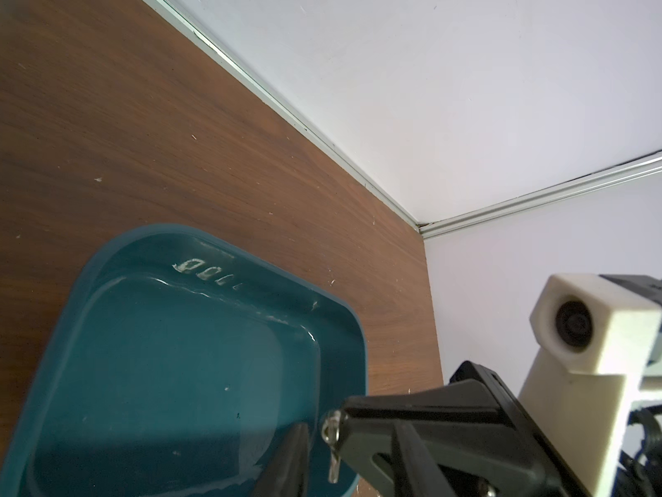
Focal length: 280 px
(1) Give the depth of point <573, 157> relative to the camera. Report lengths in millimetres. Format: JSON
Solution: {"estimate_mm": 557}
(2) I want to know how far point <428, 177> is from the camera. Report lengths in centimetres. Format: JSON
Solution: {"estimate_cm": 60.6}
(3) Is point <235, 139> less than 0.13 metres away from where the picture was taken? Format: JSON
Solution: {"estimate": false}
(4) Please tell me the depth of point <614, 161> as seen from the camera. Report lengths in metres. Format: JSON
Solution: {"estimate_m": 0.573}
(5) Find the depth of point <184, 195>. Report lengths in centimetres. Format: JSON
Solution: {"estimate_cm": 25.7}
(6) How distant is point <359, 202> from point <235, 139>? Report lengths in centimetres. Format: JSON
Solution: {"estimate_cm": 25.9}
